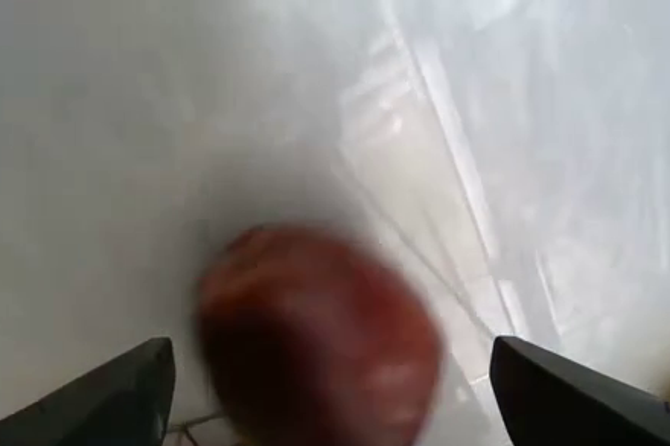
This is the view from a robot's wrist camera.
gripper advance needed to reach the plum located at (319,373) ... 1.8 centimeters
